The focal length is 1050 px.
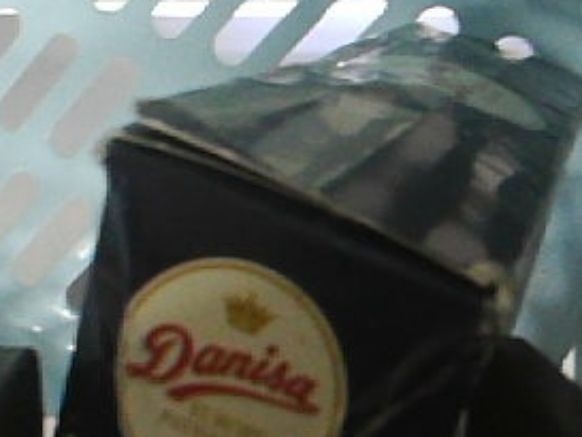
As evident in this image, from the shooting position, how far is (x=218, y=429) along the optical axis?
10.2cm

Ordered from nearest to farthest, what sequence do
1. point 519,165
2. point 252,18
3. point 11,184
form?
point 519,165, point 252,18, point 11,184

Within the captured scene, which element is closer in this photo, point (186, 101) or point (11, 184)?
point (186, 101)

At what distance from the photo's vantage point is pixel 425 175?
0.12 metres

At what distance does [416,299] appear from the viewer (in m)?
0.10

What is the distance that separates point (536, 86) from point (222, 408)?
0.12 meters

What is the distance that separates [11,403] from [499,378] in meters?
0.05

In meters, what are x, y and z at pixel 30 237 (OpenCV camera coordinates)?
(-0.074, 0.006, 0.298)

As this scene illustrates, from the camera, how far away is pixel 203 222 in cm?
9.7

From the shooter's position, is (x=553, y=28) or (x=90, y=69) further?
(x=90, y=69)

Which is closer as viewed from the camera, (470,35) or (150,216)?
(150,216)

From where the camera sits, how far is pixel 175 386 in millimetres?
103

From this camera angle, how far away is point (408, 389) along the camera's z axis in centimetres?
10.0

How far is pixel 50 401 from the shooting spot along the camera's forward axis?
0.24 meters

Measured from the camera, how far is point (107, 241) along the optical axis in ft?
0.33

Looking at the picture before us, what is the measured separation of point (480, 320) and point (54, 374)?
0.20 m

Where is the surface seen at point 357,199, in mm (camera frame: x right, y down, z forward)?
(6, -2, 100)

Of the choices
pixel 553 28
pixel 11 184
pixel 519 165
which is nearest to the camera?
pixel 519 165

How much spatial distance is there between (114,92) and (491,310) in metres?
0.19

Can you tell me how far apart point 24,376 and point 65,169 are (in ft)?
0.60

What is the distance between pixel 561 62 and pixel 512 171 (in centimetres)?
9.9

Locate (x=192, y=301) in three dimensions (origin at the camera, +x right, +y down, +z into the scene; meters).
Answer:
(-0.009, 0.008, 0.100)

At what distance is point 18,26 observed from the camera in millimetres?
274
